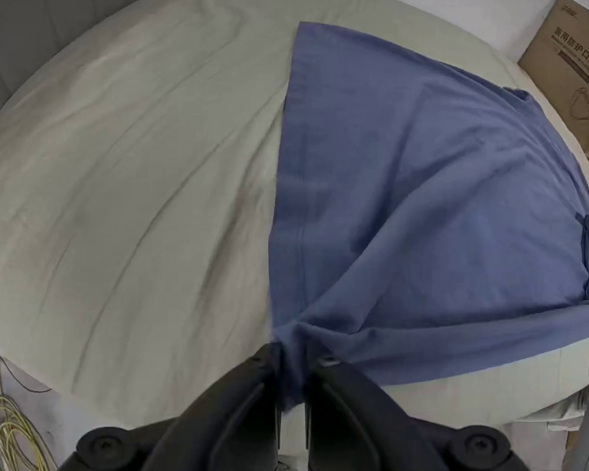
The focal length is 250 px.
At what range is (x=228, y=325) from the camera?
0.13 metres

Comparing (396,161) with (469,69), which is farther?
(469,69)

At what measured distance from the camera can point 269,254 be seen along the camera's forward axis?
15.2 centimetres

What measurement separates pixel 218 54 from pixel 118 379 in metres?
0.33

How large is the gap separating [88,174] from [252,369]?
19.8 centimetres

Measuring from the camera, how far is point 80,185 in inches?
6.07

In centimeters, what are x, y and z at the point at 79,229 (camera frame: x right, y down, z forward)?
(-15.5, -0.5, 14.0)

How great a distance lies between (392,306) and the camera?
14.8 centimetres

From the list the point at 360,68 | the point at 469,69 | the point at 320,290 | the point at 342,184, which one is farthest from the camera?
the point at 469,69

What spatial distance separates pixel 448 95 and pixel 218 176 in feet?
0.98

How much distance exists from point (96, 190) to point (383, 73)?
0.31 metres

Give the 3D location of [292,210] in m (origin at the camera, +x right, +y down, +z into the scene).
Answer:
(-0.001, -0.016, 0.164)

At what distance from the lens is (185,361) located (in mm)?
120

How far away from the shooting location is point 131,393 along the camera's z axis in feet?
0.35

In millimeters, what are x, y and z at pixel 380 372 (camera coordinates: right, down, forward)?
(51, 80, 129)

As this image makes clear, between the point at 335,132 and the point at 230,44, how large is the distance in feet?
0.68

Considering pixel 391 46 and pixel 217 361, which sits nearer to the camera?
pixel 217 361

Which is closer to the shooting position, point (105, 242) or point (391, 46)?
point (105, 242)

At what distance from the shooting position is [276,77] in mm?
231

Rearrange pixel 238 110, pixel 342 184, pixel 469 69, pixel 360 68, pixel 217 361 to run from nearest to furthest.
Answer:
pixel 217 361, pixel 342 184, pixel 238 110, pixel 360 68, pixel 469 69

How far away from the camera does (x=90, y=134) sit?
6.99 inches

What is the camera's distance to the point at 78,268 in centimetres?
13.0

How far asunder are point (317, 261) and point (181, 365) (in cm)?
9.9
